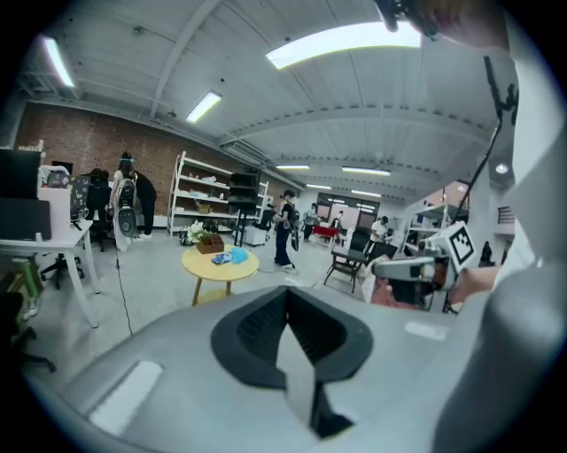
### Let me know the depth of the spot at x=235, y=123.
8.7 ft

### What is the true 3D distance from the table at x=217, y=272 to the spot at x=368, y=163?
12.9 ft

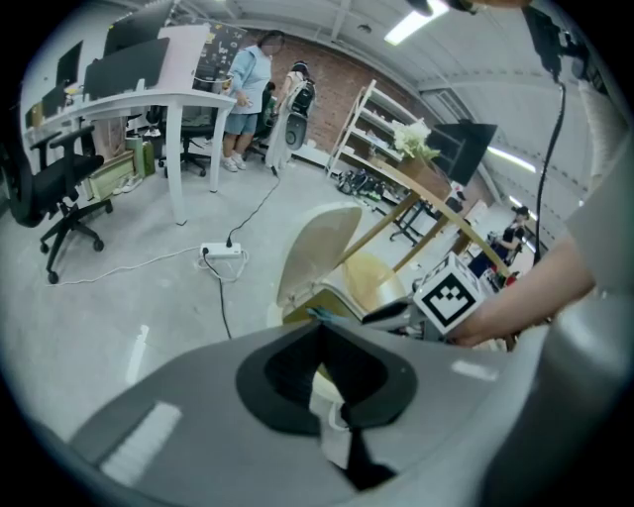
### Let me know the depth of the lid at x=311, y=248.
0.7 ft

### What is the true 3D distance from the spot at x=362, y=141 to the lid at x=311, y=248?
11.1 ft

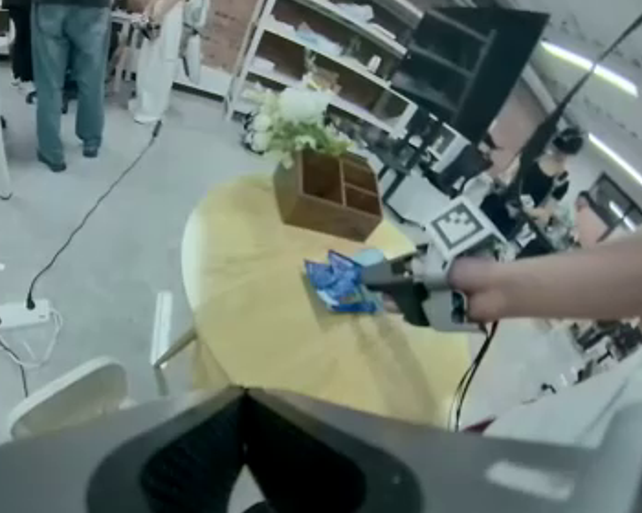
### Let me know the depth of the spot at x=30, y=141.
3.4 ft

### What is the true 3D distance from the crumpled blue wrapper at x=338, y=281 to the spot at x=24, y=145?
6.5 ft

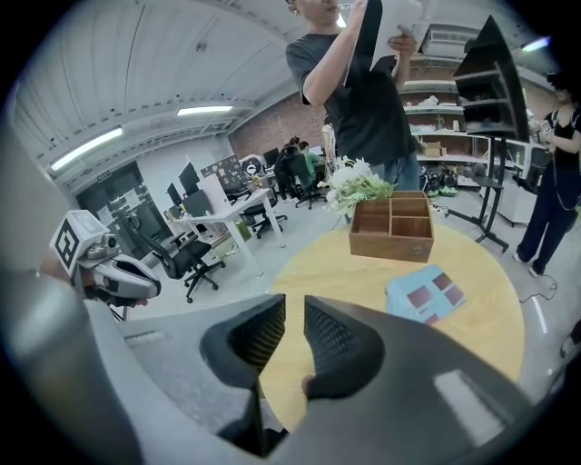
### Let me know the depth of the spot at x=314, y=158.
7.8 ft

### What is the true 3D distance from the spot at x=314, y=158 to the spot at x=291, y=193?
3.2 ft

